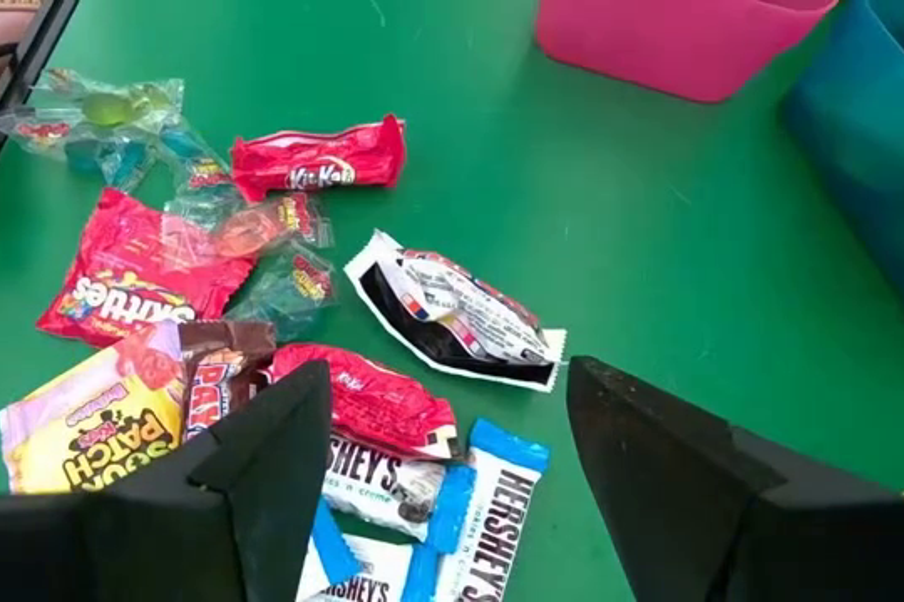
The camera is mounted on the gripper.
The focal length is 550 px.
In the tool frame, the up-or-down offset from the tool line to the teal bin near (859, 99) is 2.2 in up.
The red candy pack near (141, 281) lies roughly 7.4 in from the fingertips.
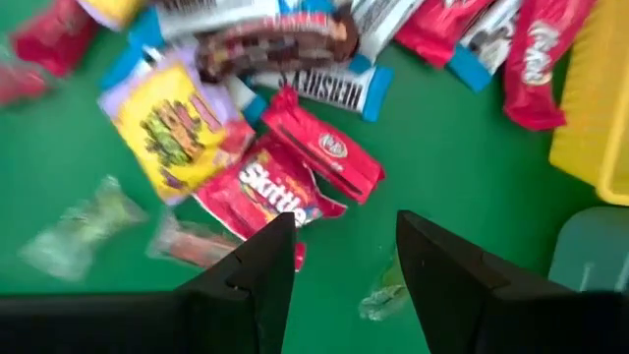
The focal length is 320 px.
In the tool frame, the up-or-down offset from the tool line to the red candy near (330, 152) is 0.1 in up.
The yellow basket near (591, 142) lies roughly 5.6 in from the fingertips.
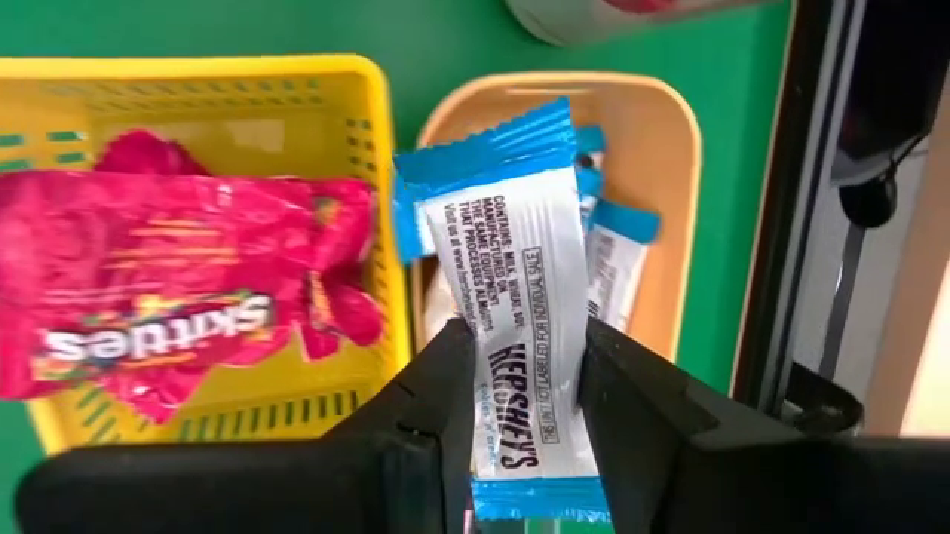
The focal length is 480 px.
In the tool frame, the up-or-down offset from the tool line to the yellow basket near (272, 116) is 1.8 in up.
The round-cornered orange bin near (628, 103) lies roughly 4.6 in from the fingertips.
